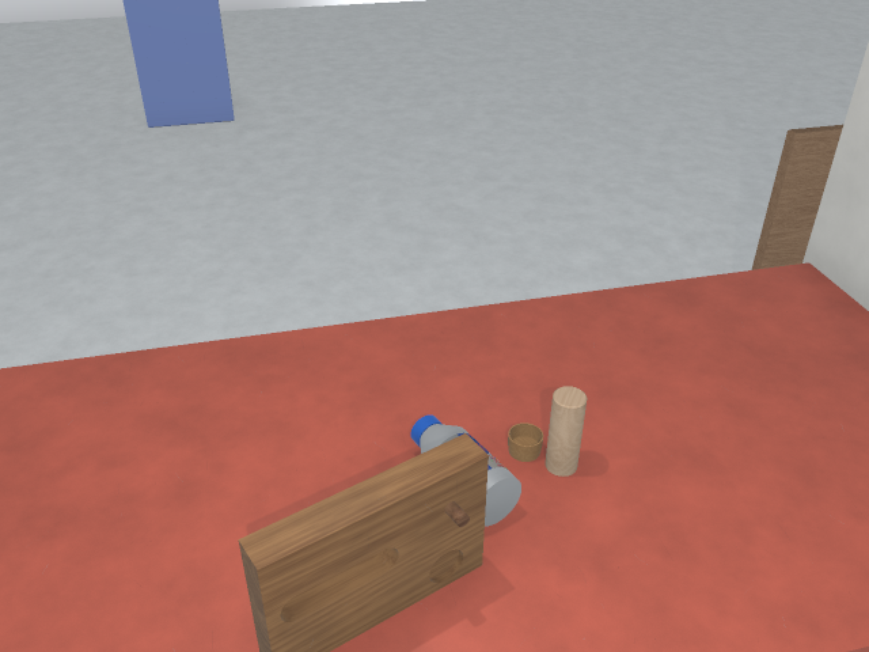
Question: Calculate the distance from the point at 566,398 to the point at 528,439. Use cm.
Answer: 9 centimeters.

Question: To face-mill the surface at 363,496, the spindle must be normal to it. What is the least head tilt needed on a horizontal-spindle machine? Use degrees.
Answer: 90 deg.

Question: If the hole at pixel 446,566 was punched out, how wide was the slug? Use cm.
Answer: 3 centimeters.

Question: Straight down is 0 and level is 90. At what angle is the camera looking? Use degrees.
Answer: 55 deg.

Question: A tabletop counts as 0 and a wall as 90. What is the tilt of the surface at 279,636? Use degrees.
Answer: 90 deg.

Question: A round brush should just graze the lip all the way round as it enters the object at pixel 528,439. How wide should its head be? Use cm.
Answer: 3 centimeters.

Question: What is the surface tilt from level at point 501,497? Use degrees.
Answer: 90 deg.

